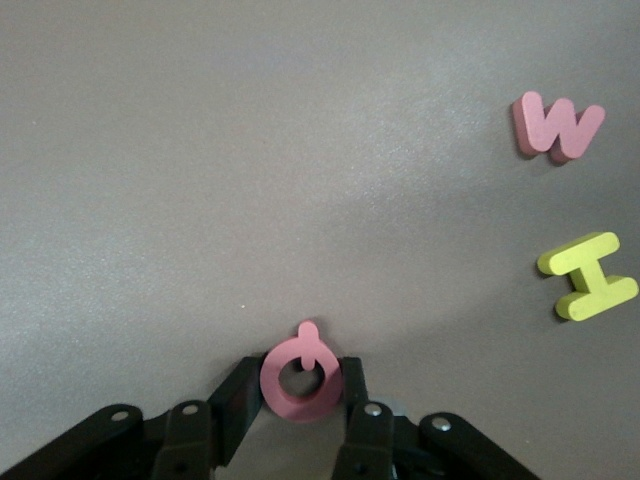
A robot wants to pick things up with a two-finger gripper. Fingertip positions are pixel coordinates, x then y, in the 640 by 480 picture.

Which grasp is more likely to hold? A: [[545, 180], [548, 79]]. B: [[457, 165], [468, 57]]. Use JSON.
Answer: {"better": "A", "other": "misses"}

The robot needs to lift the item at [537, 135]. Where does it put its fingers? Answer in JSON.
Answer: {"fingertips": [[542, 184], [559, 79]]}

